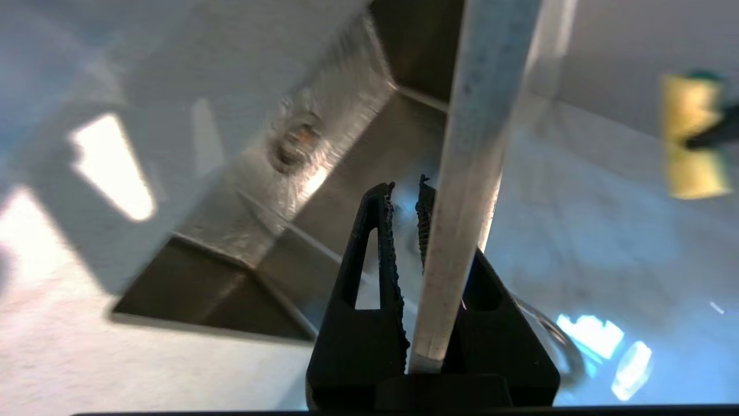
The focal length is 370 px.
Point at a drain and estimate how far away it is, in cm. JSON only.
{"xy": [296, 143], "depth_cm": 65.8}
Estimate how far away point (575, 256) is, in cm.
67.6
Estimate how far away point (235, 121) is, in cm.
28.1
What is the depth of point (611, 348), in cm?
60.8
